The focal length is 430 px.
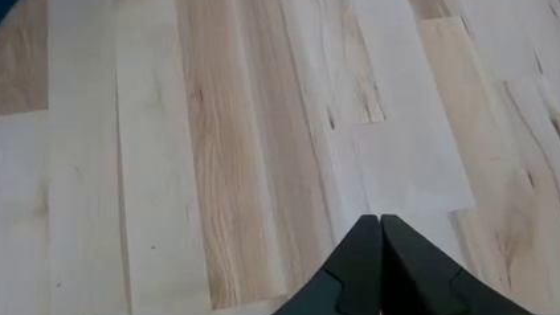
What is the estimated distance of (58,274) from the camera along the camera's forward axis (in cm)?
27.7

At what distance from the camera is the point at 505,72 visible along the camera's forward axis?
331 millimetres

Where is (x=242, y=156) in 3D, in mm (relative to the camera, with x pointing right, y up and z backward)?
(-25, 0, -307)

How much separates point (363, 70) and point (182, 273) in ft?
0.648

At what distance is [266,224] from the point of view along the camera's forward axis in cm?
28.7

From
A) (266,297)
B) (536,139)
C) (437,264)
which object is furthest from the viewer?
(536,139)

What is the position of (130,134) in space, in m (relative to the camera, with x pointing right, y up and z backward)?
(-0.103, 0.016, -0.316)

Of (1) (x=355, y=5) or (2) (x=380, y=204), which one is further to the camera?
(1) (x=355, y=5)

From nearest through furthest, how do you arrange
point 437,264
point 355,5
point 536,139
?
point 437,264, point 536,139, point 355,5

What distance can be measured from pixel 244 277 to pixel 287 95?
0.444ft

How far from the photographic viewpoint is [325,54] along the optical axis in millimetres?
339

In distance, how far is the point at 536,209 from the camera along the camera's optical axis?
28.7 cm

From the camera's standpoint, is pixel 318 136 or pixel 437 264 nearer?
pixel 437 264

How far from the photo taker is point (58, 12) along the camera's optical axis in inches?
14.07

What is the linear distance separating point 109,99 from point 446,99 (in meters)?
0.252

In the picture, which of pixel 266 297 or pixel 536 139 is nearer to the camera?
pixel 266 297

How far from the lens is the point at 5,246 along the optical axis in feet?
0.937

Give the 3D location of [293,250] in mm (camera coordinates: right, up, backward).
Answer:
(10, -61, -279)

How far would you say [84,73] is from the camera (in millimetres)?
336

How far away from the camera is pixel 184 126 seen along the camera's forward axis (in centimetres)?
31.7

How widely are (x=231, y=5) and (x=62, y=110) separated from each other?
149mm

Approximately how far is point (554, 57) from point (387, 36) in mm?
144

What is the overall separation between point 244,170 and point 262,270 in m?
0.070
